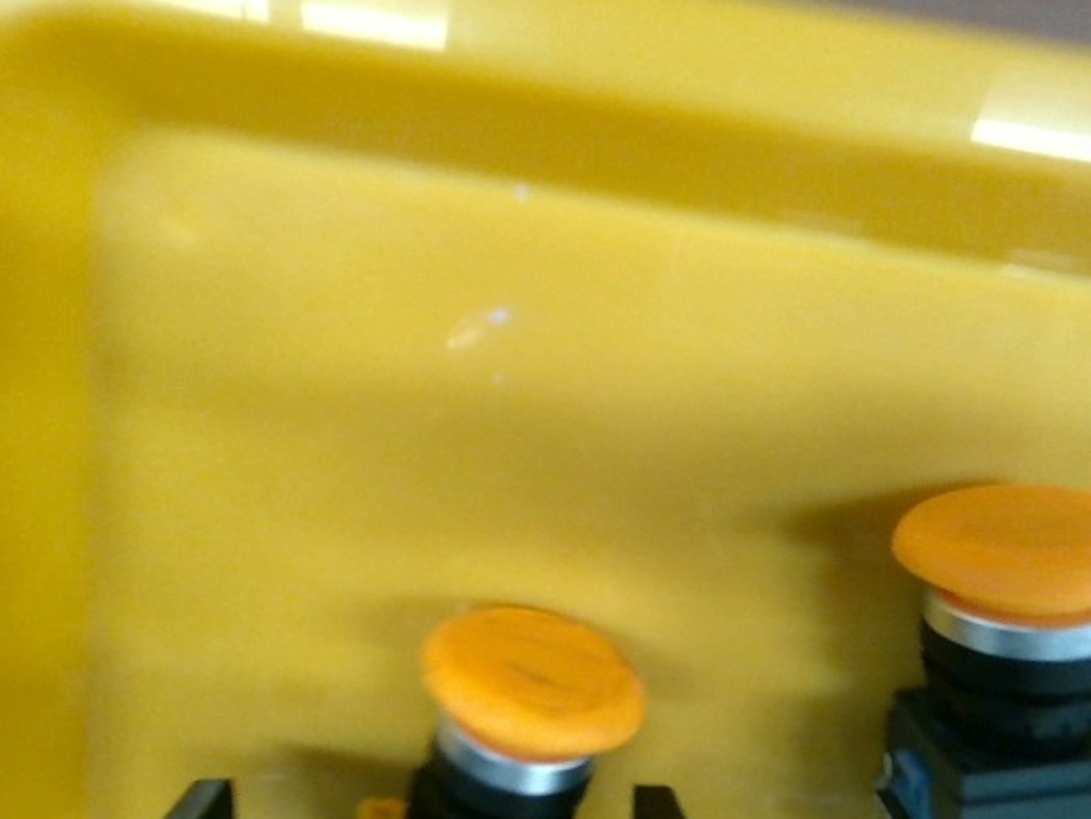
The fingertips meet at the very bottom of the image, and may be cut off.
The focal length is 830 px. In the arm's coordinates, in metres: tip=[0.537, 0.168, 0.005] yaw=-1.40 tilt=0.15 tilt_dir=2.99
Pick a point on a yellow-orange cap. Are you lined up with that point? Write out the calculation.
Yellow-orange cap: pixel (529, 683)
Going straight down, the gripper lands at: (440, 817)
Error right in the picture ≈ 0.018 m
Error up in the picture ≈ 0.034 m
Picture right, in the arm's axes = (cos(yaw), sin(yaw)) = (cos(-1.40), sin(-1.40)) = (0.170, -0.985)
Picture up, in the arm's axes = (-sin(yaw), cos(yaw)) = (0.985, 0.170)
Move = error right * picture right + error up * picture up = 0.018 * (0.170, -0.985) + 0.034 * (0.985, 0.170) = (0.037, -0.012) m
Goal = tip + move = (0.537, 0.168) + (0.037, -0.012) = (0.574, 0.156) m
Length of the move = sqrt(0.037^2 + (-0.012)^2) = 0.039 m
Lined up (within 0.02 m)? 0.039 >= 0.02, so no
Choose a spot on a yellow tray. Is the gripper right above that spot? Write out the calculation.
Yellow tray: pixel (283, 330)
Going straight down, the gripper lands at: (440, 817)
Error right in the picture ≈ -0.025 m
Error up in the picture ≈ 0.095 m
Picture right, in the arm's axes = (cos(yaw), sin(yaw)) = (cos(-1.40), sin(-1.40)) = (0.170, -0.985)
Picture up, in the arm's axes = (-sin(yaw), cos(yaw)) = (0.985, 0.170)
Move = error right * picture right + error up * picture up = -0.025 * (0.170, -0.985) + 0.095 * (0.985, 0.170) = (0.089, 0.041) m
Goal = tip + move = (0.537, 0.168) + (0.089, 0.041) = (0.626, 0.209) m
Length of the move = sqrt(0.089^2 + 0.041^2) = 0.098 m
Lined up (within 0.02 m)? 0.098 >= 0.02, so no
